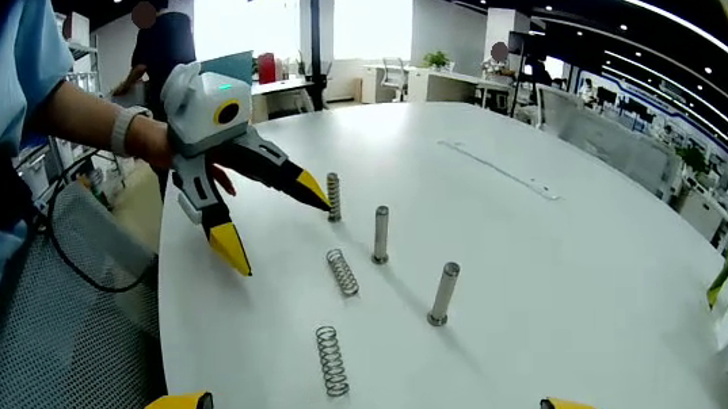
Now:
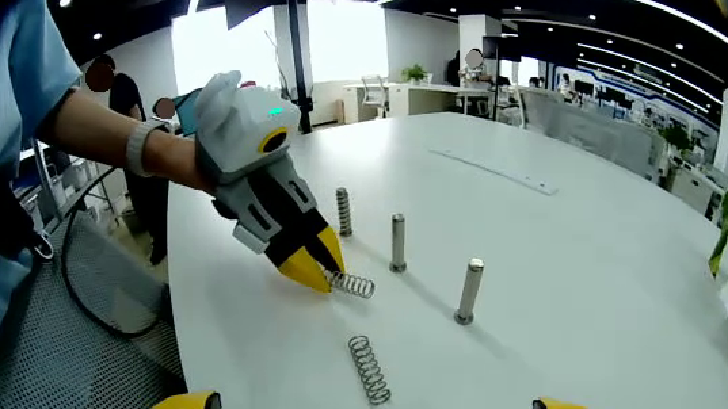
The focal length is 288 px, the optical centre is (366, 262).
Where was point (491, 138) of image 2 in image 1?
[503, 135]
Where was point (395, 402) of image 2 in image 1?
[354, 397]
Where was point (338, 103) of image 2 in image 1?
[357, 82]
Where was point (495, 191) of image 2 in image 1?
[496, 190]
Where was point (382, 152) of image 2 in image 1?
[392, 137]
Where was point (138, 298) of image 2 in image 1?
[128, 268]
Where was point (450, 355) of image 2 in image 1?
[417, 356]
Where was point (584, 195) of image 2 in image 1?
[589, 206]
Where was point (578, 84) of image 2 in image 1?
[600, 91]
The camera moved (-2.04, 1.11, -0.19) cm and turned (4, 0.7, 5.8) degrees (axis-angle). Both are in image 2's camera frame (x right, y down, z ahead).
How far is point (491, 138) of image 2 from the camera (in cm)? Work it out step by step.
Same point in image 1: (503, 135)
Lens distortion: too large to triangulate
Depth by eye ≈ 74.3 cm
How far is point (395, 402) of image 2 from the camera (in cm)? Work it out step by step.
Same point in image 1: (354, 397)
Lens distortion: too large to triangulate
Depth by eye ≈ 17.8 cm
